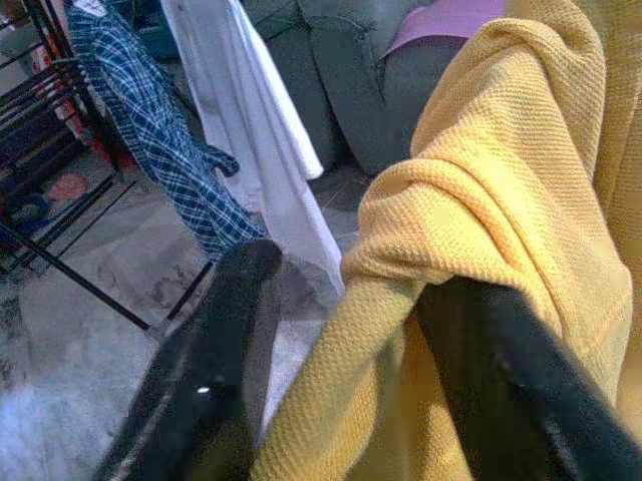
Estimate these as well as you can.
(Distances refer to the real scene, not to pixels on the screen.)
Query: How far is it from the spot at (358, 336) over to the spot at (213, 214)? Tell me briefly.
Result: roughly 458 mm
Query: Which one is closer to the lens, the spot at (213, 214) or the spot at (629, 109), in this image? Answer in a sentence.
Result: The spot at (629, 109) is closest.
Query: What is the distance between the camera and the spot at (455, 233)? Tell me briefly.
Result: 70 mm or so.
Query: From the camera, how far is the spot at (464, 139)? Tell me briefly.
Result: 85 mm from the camera.
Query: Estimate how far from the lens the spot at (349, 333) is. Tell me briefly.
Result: Estimated at 68 mm.
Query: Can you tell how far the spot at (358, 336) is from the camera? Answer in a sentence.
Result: It's 68 mm away.
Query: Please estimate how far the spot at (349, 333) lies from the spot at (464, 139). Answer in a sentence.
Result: That's roughly 48 mm.
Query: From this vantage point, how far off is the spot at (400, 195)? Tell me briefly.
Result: Estimated at 75 mm.
